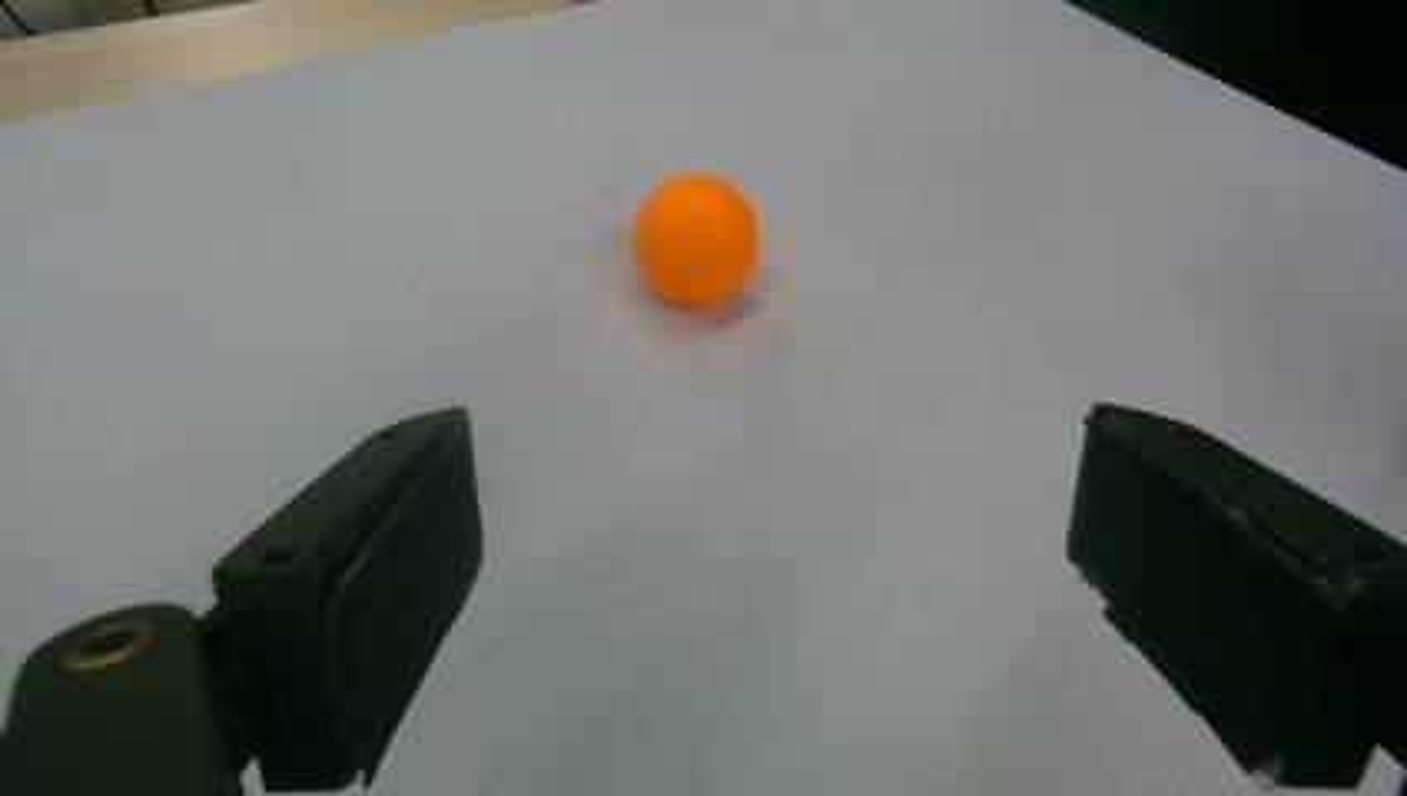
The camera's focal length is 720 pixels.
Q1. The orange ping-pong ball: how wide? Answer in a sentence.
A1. It's about 38 mm across.

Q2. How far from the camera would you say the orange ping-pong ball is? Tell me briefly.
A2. Roughly 213 mm from the viewpoint.

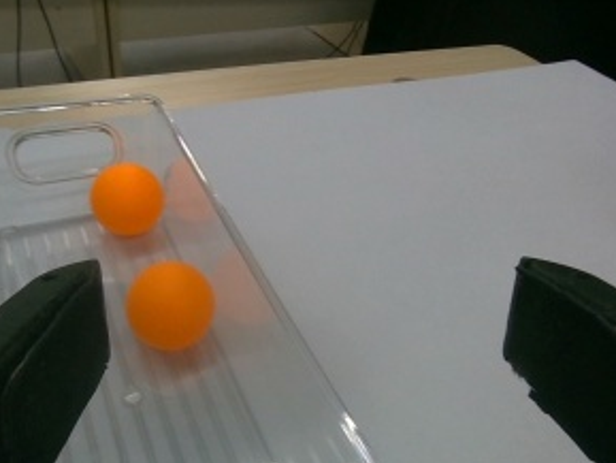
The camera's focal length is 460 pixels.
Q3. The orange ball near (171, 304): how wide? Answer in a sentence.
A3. It's about 37 mm across.

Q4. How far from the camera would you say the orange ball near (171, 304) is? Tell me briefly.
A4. Roughly 194 mm from the viewpoint.

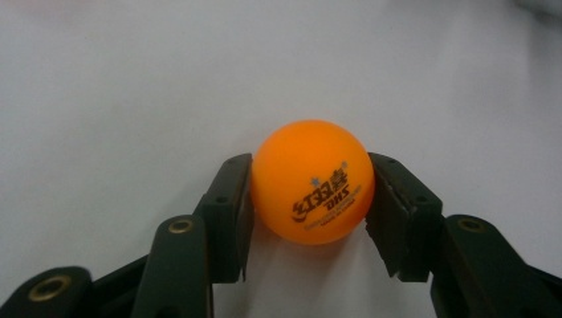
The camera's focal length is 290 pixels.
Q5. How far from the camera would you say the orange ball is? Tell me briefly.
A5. Roughly 68 mm from the viewpoint.

